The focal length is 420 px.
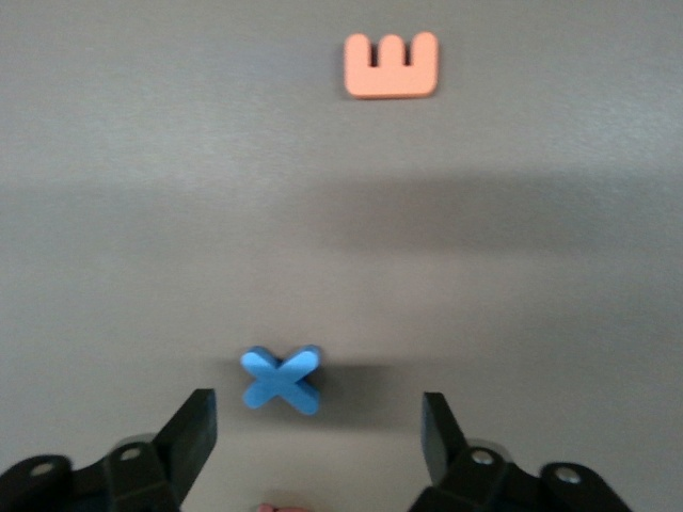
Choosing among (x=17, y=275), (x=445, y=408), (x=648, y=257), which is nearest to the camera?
(x=445, y=408)

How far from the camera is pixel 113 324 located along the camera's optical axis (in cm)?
18.1

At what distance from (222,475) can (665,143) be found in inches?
9.10

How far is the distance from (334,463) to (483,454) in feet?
0.323

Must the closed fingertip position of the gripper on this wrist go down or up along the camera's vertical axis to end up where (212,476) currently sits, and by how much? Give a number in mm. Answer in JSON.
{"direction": "down", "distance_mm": 40}

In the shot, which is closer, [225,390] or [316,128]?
[316,128]

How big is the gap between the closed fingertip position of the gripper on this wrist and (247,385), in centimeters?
3.9

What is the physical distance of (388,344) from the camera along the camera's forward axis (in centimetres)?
17.4

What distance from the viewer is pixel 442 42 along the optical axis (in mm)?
149

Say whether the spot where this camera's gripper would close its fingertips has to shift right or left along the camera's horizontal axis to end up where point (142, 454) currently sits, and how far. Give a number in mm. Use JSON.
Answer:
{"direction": "left", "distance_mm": 43}

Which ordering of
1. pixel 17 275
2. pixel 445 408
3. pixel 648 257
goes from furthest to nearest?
pixel 17 275
pixel 648 257
pixel 445 408

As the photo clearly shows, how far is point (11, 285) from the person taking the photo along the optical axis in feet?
0.594

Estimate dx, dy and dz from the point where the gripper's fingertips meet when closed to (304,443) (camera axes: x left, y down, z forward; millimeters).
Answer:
(8, 21, 22)

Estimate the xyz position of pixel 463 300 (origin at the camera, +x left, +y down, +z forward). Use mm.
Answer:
(-48, 16, 168)

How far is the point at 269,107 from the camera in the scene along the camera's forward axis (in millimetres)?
158

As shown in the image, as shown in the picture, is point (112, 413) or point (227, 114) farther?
point (112, 413)

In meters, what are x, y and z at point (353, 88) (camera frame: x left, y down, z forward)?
(-0.003, -0.062, 0.148)

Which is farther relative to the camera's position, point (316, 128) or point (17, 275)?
point (17, 275)

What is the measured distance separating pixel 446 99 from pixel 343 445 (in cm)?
15.2

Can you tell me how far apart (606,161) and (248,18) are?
0.471 feet

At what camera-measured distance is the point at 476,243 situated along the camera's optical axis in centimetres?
16.3

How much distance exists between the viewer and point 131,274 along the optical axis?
17.6 cm

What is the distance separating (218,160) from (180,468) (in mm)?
110

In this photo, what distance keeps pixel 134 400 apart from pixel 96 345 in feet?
0.101

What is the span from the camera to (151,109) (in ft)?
0.529

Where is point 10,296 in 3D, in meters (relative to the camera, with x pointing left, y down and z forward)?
(0.149, 0.016, 0.182)

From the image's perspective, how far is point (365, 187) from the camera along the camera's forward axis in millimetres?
161
